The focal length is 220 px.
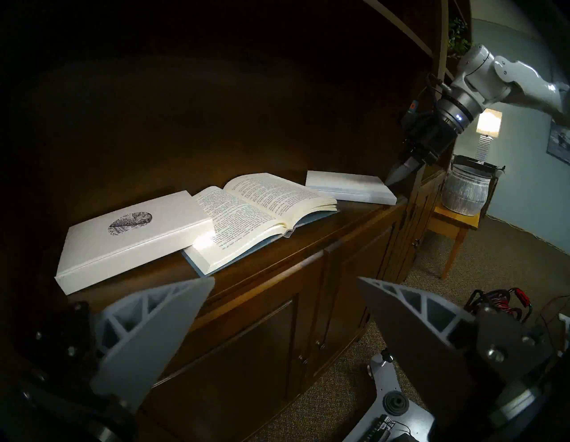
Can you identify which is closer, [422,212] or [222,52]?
[222,52]

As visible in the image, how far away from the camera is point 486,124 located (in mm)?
1850

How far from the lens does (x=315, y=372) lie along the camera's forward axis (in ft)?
2.247

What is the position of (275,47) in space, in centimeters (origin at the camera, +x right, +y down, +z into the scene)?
(-2.3, -42.5, 47.4)

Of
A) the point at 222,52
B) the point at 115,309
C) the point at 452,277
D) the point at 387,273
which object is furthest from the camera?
the point at 452,277

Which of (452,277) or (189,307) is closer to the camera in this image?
(189,307)

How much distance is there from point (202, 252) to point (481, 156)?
2953 millimetres

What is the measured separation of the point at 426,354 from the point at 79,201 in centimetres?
50.9

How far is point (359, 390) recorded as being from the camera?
798 mm

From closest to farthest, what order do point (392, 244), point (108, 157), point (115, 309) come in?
1. point (115, 309)
2. point (108, 157)
3. point (392, 244)

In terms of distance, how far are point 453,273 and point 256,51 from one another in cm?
180.2

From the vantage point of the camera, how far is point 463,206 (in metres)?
1.215

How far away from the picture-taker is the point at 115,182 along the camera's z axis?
0.371 meters

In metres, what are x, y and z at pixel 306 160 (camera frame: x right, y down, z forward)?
(0.073, -0.205, 0.710)

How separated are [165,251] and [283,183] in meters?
0.305

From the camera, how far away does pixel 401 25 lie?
0.322m

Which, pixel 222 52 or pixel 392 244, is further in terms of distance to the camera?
pixel 392 244

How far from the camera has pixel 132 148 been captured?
14.57 inches

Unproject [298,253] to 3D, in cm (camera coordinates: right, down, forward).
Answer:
(2.4, 5.3, 36.1)

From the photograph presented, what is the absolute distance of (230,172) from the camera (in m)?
0.536

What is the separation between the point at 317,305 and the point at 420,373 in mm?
415

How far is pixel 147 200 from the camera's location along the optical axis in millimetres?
427

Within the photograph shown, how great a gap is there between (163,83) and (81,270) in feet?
1.140
